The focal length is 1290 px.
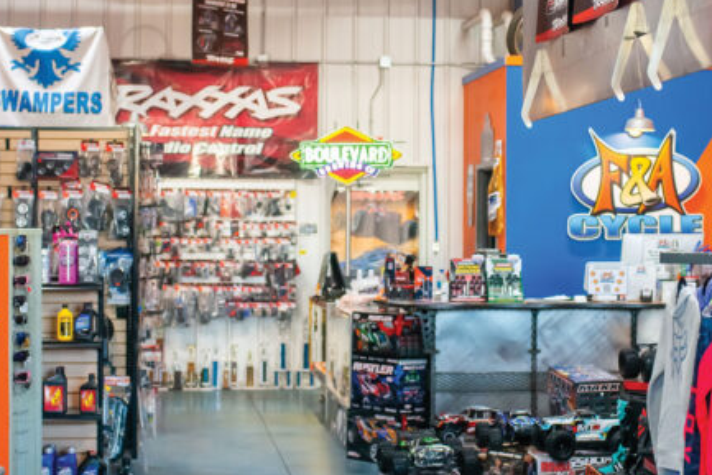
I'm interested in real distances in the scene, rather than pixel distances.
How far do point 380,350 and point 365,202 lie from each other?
5.23 m

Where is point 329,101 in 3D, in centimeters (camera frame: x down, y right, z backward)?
(-154, -29, -1446)

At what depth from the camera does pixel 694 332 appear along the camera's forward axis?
484cm

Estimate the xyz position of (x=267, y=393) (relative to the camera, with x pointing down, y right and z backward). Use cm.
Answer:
(170, -97, -1419)

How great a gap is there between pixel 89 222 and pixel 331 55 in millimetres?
6549

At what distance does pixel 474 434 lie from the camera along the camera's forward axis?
27.7 ft

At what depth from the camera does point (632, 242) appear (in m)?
10.3

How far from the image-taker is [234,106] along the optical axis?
14.3 meters

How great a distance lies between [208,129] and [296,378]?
299 cm

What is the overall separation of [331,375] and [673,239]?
10.6 ft

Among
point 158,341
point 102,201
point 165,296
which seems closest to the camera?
point 102,201

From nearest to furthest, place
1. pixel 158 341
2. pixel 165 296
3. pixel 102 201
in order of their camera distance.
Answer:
1. pixel 102 201
2. pixel 158 341
3. pixel 165 296

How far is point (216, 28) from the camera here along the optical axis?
12.8m

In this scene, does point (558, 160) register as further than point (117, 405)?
Yes

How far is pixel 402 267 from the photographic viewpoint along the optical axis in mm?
10199

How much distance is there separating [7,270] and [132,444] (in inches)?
114

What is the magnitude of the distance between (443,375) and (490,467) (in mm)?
1670

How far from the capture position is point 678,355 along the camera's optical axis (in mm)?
4997

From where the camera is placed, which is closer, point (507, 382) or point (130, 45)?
point (507, 382)

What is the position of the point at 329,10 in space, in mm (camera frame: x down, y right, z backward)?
(-2543, -294, -14365)

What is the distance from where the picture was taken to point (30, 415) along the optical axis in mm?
6921

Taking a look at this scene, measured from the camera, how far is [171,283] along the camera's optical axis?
14.3m

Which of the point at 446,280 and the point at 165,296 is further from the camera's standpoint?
the point at 165,296
